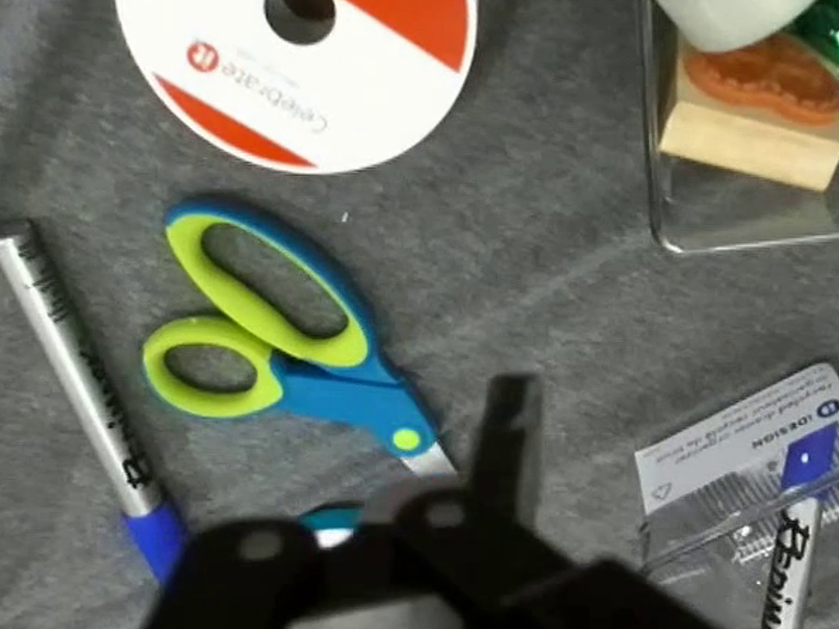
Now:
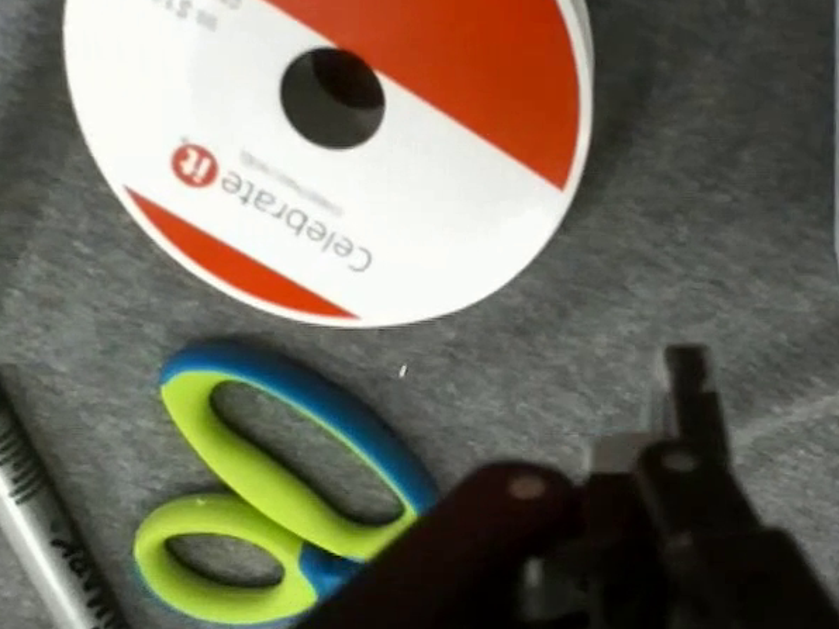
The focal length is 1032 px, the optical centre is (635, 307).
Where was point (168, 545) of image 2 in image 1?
[168, 355]
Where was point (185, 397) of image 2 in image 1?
[184, 236]
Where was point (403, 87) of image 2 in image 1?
[349, 3]
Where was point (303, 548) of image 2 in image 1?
[272, 353]
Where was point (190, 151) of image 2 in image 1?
[200, 46]
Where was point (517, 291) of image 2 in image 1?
[427, 155]
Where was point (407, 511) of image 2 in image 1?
[350, 325]
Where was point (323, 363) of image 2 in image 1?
[285, 212]
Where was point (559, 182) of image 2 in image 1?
[455, 68]
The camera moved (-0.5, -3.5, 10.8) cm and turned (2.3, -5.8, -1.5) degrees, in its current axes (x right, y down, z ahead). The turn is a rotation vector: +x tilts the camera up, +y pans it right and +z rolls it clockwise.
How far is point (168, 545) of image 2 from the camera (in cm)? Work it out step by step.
Same point in image 1: (168, 355)
Lens distortion: small
Without the rotation = (168, 355) rotated by (-2.3, 5.8, 1.5) degrees = (286, 383)
Disparity in y = 383 − 545 = -162 px
Pixels from centre = 383 − 307 = 76 px
Depth = (focal length × move down − pixels from centre × move ahead) ÷ disparity = (1032 × (-3.5) − 76 × 10.8) ÷ (-162) = (-3612 − 820.8) ÷ (-162) = -4432.8 ÷ (-162) = 27.4 cm
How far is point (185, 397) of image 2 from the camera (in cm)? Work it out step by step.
Same point in image 1: (184, 236)
Lens distortion: small
Without the rotation = (184, 236) rotated by (-2.3, 5.8, 1.5) degrees = (306, 269)
Disparity in y = 269 − 397 = -128 px
Pixels from centre = 269 − 307 = -38 px
Depth = (focal length × move down − pixels from centre × move ahead) ÷ disparity = (1032 × (-3.5) − (-38) × 10.8) ÷ (-128) = (-3612 − (-410.4)) ÷ (-128) = -3201.6 ÷ (-128) = 25.0 cm
